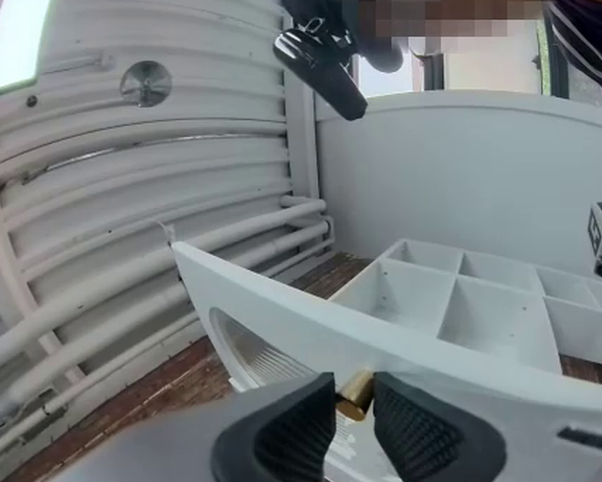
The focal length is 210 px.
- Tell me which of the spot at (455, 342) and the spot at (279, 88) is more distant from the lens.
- the spot at (279, 88)
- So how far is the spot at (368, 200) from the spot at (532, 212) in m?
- 1.03 m
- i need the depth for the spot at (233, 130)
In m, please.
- 1.39 m
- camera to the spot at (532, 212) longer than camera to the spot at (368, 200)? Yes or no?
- no
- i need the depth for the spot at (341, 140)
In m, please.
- 1.49 m
